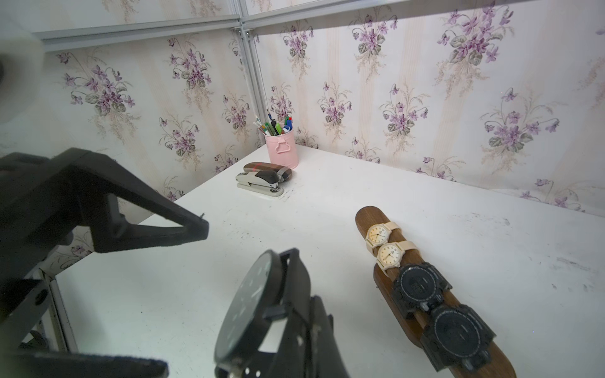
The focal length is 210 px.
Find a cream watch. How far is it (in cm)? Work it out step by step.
Pixel: (389, 255)
Opposite edges: (380, 267), (405, 240)
Span in pixels = sqrt((405 - 380)^2 + (267 - 240)^2) = 37 px
Actual span ≈ 5.2 cm
Distance = focal length * actual span / span in pixels = 210 * 5.2 / 37 = 29.5 cm
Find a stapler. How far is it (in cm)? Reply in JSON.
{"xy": [261, 181], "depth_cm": 58.3}
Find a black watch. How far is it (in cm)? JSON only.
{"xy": [457, 337], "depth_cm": 21.1}
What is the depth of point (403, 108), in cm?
56.9
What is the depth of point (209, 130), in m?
0.729
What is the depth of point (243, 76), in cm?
77.6
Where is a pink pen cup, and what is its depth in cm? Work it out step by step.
Pixel: (280, 145)
Opposite edges: (268, 153), (296, 149)
Span in pixels = sqrt((296 - 268)^2 + (153 - 149)^2) = 28 px
Actual span ≈ 8.4 cm
Distance = focal length * actual span / span in pixels = 210 * 8.4 / 28 = 63.0 cm
